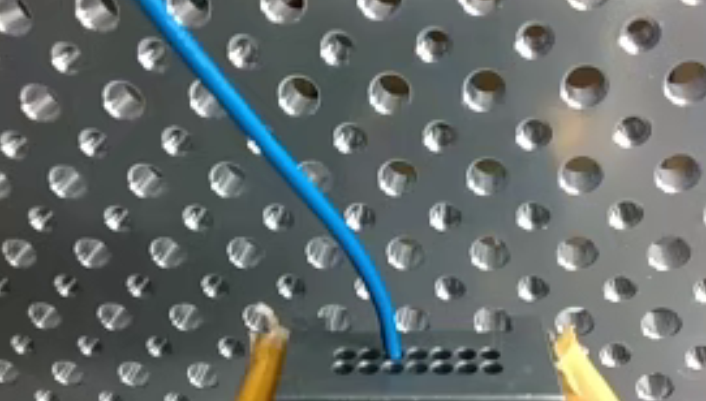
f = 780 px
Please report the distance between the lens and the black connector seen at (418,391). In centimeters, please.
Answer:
Close to 10.6cm.
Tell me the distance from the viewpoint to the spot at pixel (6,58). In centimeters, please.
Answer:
Somewhere near 18.1cm.
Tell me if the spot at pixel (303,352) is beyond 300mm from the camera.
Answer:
no
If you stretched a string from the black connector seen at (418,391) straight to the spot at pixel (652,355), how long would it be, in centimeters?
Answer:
Approximately 10.5cm.
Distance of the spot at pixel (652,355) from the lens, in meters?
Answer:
Approximately 0.187m.
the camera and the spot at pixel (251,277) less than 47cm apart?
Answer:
yes
